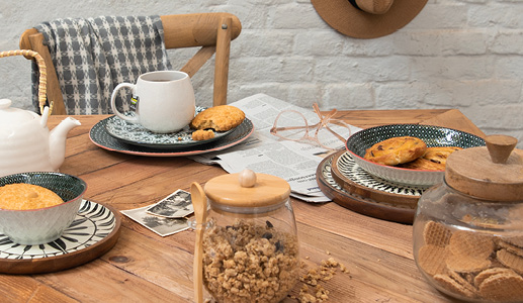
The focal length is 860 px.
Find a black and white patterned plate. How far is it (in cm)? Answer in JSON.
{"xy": [154, 137], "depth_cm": 140.6}
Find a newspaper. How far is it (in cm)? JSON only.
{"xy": [277, 148], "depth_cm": 141.6}
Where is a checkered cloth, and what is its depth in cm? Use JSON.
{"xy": [101, 59], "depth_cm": 182.6}
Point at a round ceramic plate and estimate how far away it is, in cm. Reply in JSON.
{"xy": [180, 150], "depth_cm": 138.8}
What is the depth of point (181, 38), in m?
1.850
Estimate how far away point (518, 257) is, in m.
0.939
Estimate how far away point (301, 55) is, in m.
2.220
